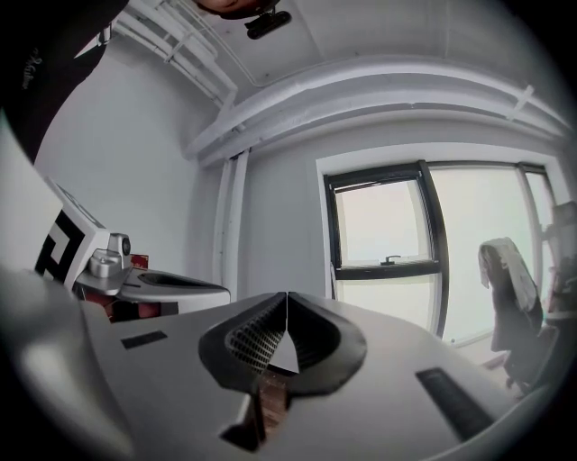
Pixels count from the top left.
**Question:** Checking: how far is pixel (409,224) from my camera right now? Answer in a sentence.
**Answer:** Pixel (409,224) appears at a camera distance of 93.4 centimetres.

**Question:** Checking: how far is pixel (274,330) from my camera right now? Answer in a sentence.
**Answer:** Pixel (274,330) appears at a camera distance of 8.1 centimetres.

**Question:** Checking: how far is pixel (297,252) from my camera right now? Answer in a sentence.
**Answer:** Pixel (297,252) appears at a camera distance of 96.3 centimetres.

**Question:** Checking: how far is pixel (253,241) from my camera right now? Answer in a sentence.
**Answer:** Pixel (253,241) appears at a camera distance of 116.0 centimetres.

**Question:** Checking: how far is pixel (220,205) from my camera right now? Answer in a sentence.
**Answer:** Pixel (220,205) appears at a camera distance of 110.2 centimetres.

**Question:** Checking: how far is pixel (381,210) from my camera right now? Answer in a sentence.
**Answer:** Pixel (381,210) appears at a camera distance of 106.0 centimetres.

